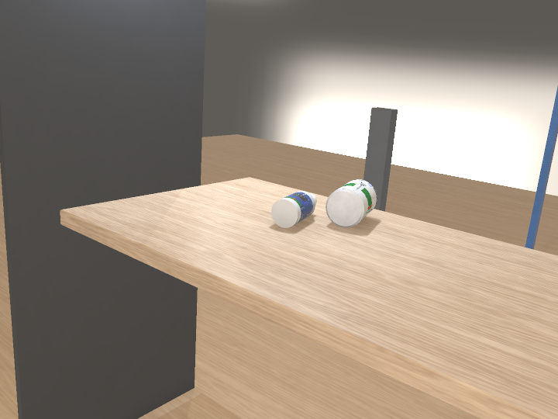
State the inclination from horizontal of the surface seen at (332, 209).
90 degrees
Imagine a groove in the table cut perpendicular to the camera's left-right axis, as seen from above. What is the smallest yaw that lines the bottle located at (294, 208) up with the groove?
24 degrees
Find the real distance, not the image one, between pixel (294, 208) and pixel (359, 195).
12 cm
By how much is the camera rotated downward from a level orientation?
15 degrees
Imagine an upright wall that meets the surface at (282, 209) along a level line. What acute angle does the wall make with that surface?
0 degrees
